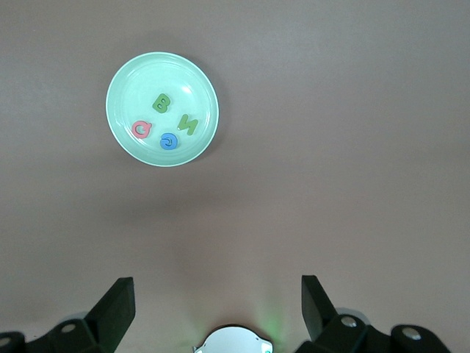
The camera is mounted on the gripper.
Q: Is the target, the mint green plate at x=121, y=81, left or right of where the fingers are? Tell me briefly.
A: Looks like left.
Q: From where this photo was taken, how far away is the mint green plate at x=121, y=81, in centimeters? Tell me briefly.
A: I'd estimate 49.4 cm.
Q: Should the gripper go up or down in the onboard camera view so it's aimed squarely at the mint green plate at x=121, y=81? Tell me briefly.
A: Move the hand up.
